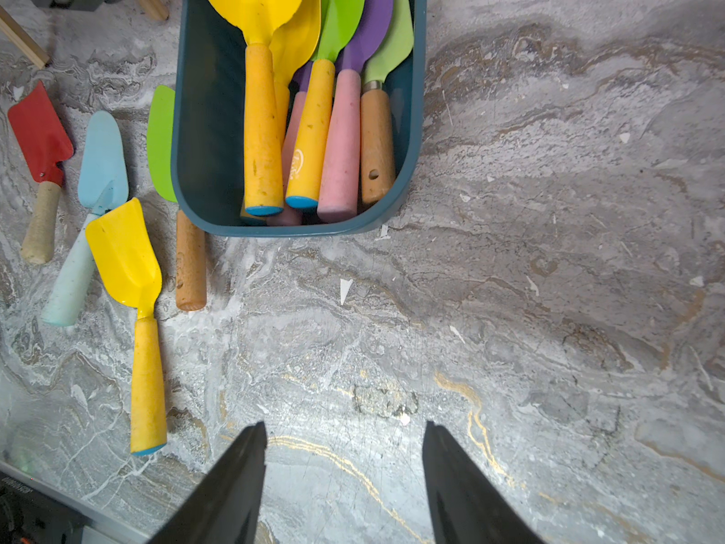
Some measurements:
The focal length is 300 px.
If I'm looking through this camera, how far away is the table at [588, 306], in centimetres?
Around 19.2 cm.
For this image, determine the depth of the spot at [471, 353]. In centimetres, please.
The spot at [471, 353] sits about 20.6 cm away.
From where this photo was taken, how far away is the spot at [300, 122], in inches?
Looks like 8.1 in.
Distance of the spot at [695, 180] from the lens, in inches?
Close to 7.2 in.
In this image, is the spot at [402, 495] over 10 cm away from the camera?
yes
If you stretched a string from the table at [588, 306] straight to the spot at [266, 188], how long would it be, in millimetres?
Roughly 209 mm in a straight line.
